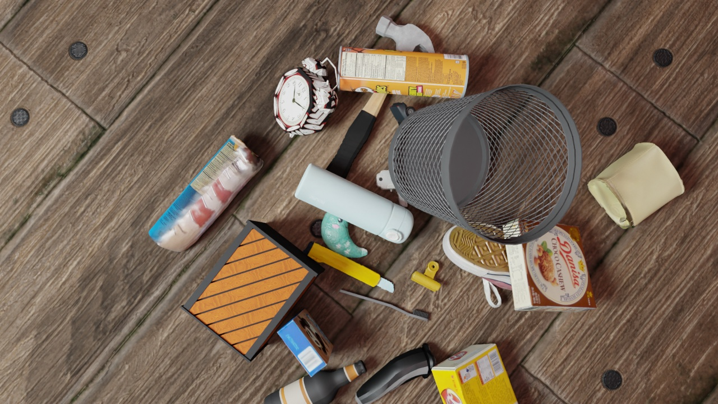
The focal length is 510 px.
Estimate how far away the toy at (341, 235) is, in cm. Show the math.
Edge pixels: (326, 212), (357, 258)
True size across the line of sight ≈ 10.0 cm
Size in the image = √((357 − 326)² + (258 − 212)²) = 55 px
Depth = focal length × true size / size in the image = 510 × 10.0 / 55 = 92.7 cm
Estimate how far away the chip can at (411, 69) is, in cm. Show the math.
Edge pixels: (337, 68), (468, 77)
True size across the line of sight ≈ 22.5 cm
Size in the image = √((468 − 337)² + (77 − 68)²) = 131 px
Depth = focal length × true size / size in the image = 510 × 22.5 / 131 = 87.6 cm
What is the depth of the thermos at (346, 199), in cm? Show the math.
Edge pixels: (301, 178), (411, 232)
True size across the line of sight ≈ 21.2 cm
Size in the image = √((411 − 301)² + (232 − 178)²) = 123 px
Depth = focal length × true size / size in the image = 510 × 21.2 / 123 = 87.9 cm
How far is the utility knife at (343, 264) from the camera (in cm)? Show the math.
Edge pixels: (306, 247), (394, 289)
True size across the line of sight ≈ 17.3 cm
Size in the image = √((394 − 306)² + (289 − 247)²) = 98 px
Depth = focal length × true size / size in the image = 510 × 17.3 / 98 = 90.0 cm
